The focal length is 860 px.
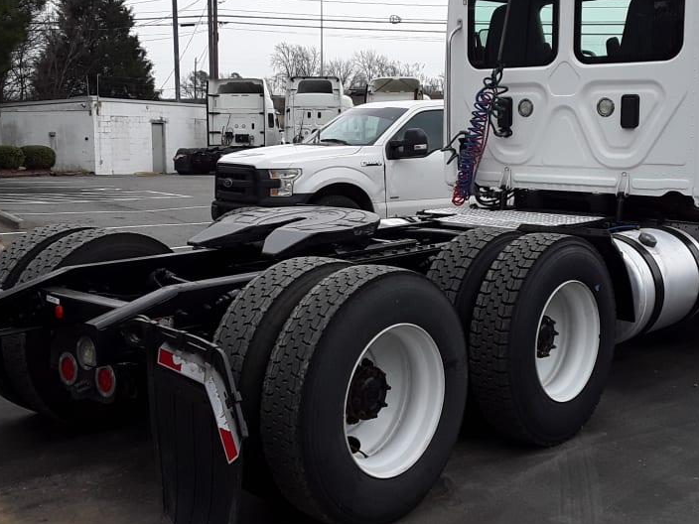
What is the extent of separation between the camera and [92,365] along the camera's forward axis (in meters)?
3.84

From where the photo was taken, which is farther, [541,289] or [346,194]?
[346,194]

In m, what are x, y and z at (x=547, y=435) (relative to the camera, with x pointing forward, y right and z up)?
(4.36, 1.01, -0.88)

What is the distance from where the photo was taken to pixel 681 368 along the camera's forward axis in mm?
5900

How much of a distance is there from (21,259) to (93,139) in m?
29.2

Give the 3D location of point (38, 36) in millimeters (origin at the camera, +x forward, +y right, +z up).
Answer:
(51683, -18673, 13610)

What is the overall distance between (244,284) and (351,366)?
0.86 metres

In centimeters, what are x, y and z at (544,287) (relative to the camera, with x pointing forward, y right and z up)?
(427, 98, -13)

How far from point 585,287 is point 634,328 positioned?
0.69 meters

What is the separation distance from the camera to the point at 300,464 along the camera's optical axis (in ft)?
10.5

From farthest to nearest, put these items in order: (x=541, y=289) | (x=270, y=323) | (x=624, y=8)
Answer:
1. (x=624, y=8)
2. (x=541, y=289)
3. (x=270, y=323)

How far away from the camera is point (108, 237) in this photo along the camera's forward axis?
189 inches

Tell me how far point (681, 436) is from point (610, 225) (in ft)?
5.10

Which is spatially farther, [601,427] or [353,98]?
[353,98]

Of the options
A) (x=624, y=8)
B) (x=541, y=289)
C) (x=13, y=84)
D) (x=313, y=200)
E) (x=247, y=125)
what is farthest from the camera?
(x=13, y=84)

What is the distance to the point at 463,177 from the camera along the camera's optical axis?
20.7 feet

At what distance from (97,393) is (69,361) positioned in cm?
24

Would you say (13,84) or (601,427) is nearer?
(601,427)

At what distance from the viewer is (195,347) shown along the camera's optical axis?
122 inches

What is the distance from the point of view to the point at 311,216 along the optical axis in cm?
478

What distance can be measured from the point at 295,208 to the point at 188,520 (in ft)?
7.00

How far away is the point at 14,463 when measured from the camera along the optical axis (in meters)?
4.38

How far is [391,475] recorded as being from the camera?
11.8 ft
